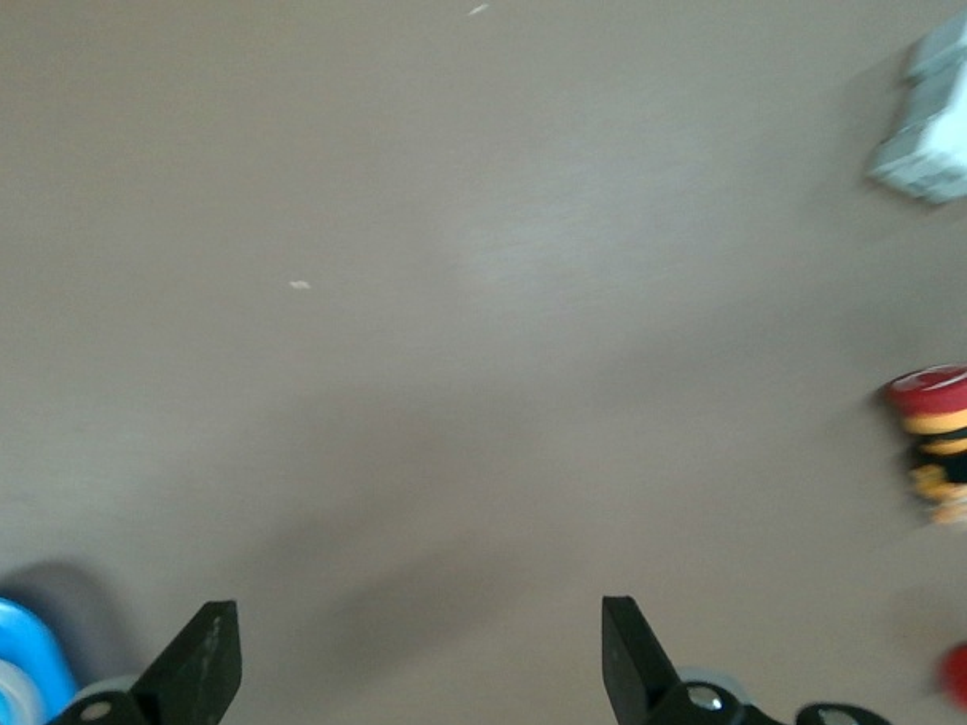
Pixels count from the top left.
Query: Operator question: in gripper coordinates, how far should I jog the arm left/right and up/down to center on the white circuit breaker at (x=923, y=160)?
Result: right: 23.0cm; up: 15.0cm
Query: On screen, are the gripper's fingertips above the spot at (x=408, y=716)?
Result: yep
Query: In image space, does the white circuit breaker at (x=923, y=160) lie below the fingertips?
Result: nope
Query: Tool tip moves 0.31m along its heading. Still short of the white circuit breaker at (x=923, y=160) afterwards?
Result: nope
